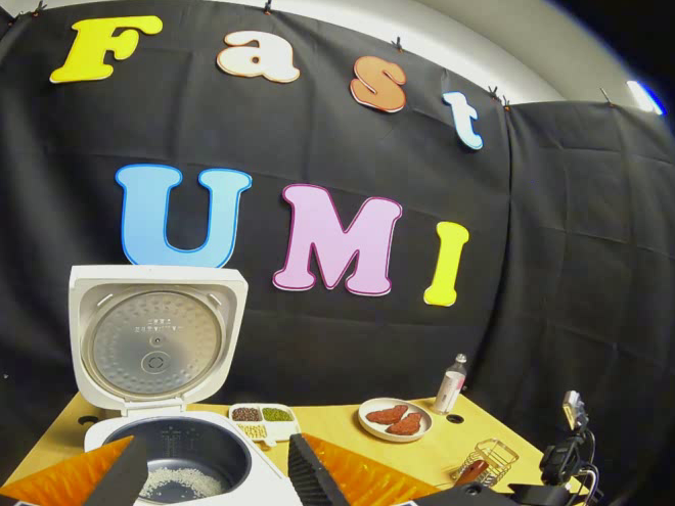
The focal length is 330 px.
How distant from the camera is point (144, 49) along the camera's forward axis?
612 millimetres

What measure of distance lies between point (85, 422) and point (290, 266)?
64.7cm

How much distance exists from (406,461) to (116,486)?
0.696 metres

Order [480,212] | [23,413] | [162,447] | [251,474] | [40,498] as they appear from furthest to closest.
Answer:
[480,212], [23,413], [162,447], [251,474], [40,498]

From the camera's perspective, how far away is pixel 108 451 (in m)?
0.087

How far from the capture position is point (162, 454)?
1.202ft

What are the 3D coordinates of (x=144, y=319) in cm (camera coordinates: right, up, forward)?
(-23.4, -9.2, 34.3)

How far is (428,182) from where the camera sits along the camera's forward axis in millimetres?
1008

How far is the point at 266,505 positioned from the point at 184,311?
290 millimetres

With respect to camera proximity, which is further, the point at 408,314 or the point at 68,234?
the point at 408,314

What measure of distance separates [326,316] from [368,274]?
0.176m

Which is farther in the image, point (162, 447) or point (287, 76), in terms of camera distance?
point (287, 76)

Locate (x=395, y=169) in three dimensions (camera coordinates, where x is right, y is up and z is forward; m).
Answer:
(0.187, 0.278, 0.946)

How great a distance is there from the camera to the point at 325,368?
2.853ft

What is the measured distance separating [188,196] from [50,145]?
389 millimetres

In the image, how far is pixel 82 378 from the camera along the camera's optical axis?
290 mm

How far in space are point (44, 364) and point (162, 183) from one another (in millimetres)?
605

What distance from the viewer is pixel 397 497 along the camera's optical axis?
0.262ft

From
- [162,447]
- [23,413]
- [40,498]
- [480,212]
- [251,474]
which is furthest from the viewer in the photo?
[480,212]

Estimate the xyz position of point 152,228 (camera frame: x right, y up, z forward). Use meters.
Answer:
(-0.409, 0.073, 0.651)

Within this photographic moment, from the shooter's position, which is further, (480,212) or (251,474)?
(480,212)

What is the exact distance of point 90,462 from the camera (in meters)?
0.074

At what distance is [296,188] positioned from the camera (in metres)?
0.808
